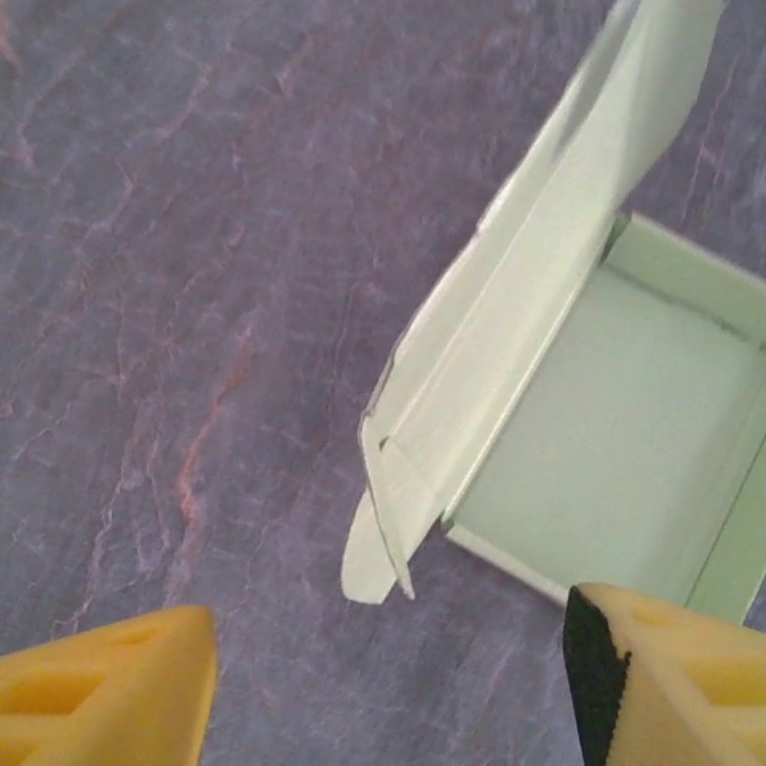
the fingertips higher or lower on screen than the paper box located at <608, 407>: Lower.
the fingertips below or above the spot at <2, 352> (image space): Below.
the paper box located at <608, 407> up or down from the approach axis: Down.
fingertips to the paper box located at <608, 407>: 8.3in.
